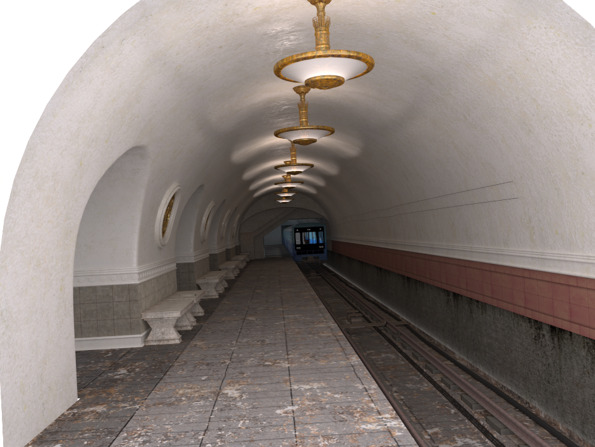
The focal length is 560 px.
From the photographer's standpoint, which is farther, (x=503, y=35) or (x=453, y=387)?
(x=453, y=387)

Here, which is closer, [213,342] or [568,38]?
[568,38]

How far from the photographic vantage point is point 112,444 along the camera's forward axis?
179 inches

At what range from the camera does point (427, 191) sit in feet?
38.0

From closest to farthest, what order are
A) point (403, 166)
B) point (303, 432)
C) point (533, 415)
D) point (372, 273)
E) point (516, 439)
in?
point (303, 432) < point (516, 439) < point (533, 415) < point (403, 166) < point (372, 273)

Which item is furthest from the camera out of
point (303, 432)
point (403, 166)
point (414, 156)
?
point (403, 166)

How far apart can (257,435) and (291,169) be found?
9784mm

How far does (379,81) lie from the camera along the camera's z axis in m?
8.39

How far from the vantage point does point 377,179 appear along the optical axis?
1515cm

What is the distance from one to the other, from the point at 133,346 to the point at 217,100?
3.94 metres

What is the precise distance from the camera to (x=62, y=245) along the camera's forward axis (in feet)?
18.3

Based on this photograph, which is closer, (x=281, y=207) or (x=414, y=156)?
(x=414, y=156)

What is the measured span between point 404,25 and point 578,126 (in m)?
2.12

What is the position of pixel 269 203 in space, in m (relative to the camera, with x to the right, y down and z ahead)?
(-1.69, -1.18, 33.28)

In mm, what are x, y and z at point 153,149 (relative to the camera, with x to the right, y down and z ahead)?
(-1976, -1018, 7702)

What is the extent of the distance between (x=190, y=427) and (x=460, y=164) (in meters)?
6.18

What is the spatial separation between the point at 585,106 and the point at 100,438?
209 inches

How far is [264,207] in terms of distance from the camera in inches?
1310

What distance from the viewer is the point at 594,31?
14.9ft

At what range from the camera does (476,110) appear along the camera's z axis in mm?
7310

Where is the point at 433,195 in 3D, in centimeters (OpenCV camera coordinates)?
(275, -56, 1135)

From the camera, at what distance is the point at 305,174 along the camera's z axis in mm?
22770

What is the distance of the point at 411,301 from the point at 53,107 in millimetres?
11925
